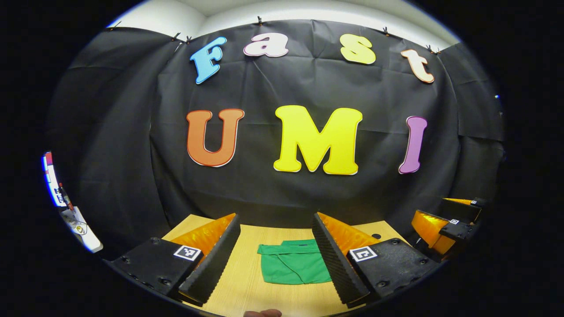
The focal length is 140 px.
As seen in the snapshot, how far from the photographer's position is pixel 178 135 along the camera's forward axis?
19.99 inches

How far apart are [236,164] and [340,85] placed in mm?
531

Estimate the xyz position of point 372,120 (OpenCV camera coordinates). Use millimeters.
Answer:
(365, -176, 456)

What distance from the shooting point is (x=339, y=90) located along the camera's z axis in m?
0.44

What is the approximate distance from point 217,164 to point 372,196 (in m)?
0.70

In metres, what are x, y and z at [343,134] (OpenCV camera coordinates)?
(0.232, -0.106, 0.474)

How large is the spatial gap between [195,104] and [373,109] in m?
0.75

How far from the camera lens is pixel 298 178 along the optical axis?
52.2cm

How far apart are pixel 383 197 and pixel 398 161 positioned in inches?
8.05

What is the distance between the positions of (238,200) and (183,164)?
12.36 inches

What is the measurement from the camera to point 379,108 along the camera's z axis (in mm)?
443

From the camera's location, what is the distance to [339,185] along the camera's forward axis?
1.700 feet

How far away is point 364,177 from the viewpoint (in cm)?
50.9

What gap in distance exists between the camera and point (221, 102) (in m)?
0.49

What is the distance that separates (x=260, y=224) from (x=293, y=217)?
0.16m

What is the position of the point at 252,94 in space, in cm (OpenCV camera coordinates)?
(-10.6, -27.9, 47.5)

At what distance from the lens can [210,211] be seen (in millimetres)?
556

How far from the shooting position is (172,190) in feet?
1.80

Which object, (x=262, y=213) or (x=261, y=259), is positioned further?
(x=262, y=213)
